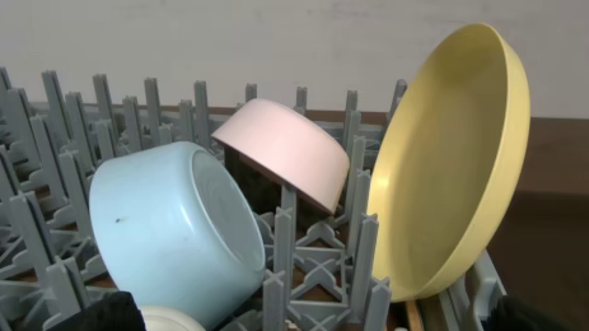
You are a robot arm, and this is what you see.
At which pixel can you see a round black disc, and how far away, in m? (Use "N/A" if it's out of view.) N/A
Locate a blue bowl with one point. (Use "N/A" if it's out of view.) (172, 232)
